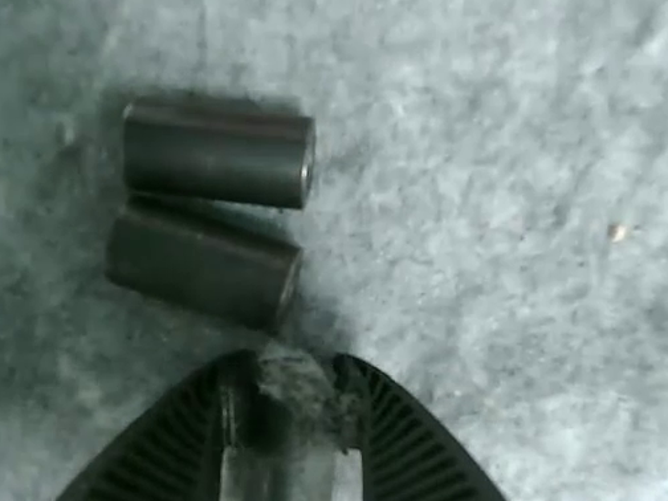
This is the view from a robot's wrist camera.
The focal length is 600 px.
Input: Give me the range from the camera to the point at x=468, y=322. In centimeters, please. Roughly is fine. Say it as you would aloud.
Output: Twelve centimetres
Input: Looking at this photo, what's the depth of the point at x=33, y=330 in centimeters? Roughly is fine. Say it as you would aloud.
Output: Twelve centimetres
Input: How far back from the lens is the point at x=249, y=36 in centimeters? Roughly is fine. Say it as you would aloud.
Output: Twelve centimetres
